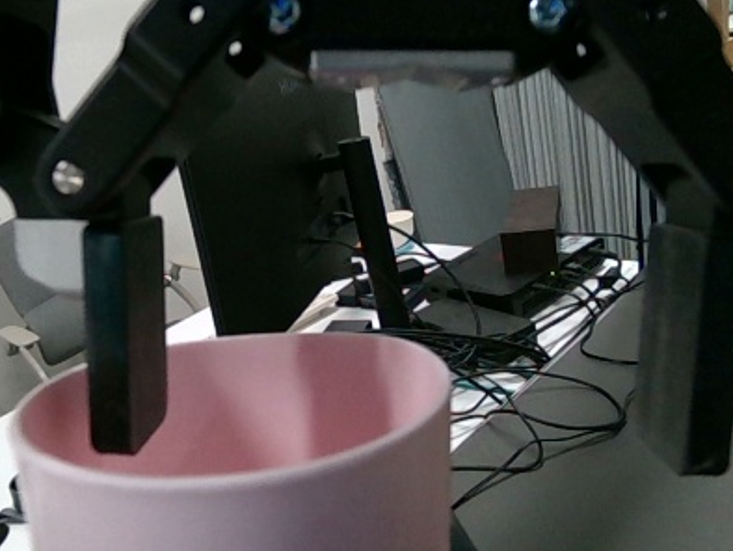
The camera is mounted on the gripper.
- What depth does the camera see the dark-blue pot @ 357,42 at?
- No dark-blue pot in view, so I can't say.
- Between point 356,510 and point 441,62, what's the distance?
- The distance from point 356,510 to point 441,62 is 0.060 metres.
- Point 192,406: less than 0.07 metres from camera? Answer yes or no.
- no
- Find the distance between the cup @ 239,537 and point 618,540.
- The segment joining the cup @ 239,537 and point 618,540 has a length of 0.644 metres.
